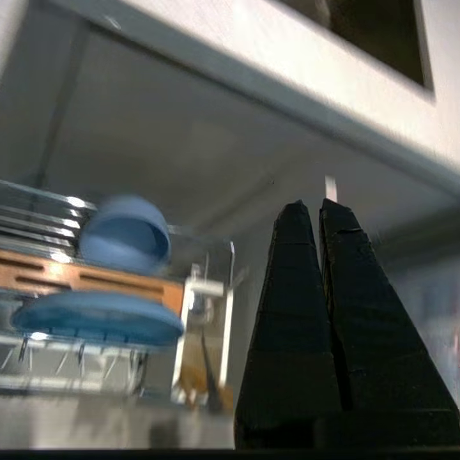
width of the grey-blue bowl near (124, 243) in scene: 100 mm
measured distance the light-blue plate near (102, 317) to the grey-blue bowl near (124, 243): 130 mm
